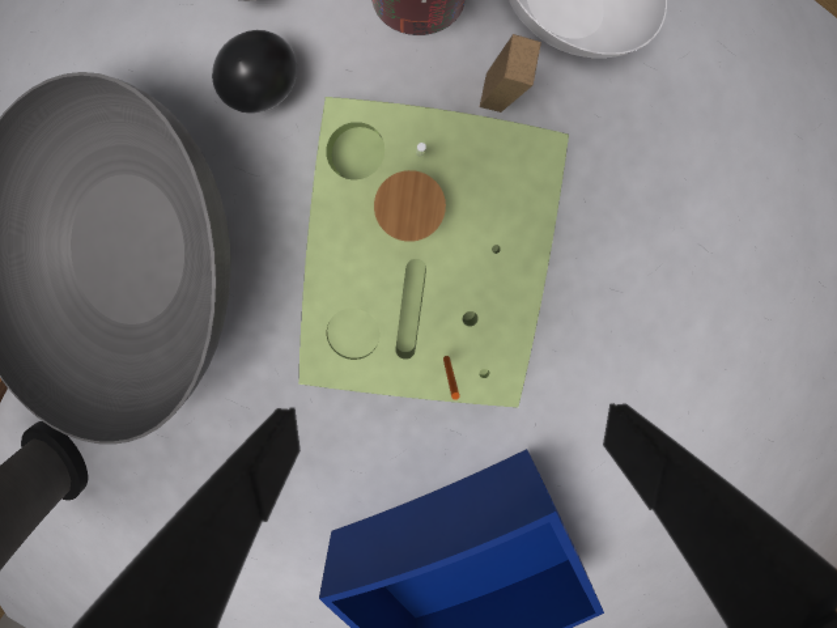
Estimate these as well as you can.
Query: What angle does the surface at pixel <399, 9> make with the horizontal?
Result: roughly 90°
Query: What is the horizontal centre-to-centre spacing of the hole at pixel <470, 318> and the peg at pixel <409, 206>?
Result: roughly 3 in
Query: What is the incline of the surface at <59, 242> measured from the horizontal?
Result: roughly 28°
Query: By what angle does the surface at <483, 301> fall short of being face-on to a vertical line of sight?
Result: roughly 0°
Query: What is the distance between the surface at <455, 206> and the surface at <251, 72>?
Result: roughly 6 in
